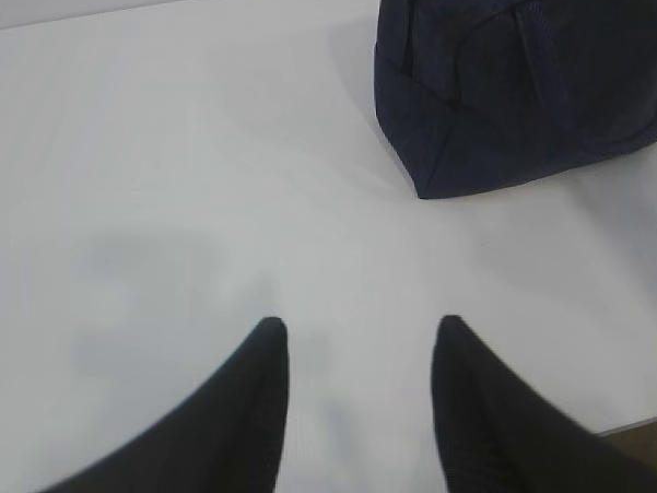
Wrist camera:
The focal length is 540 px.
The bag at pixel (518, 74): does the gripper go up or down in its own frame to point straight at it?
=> up
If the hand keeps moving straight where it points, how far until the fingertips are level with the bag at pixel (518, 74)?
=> 0.236 m
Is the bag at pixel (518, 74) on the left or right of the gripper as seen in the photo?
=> right
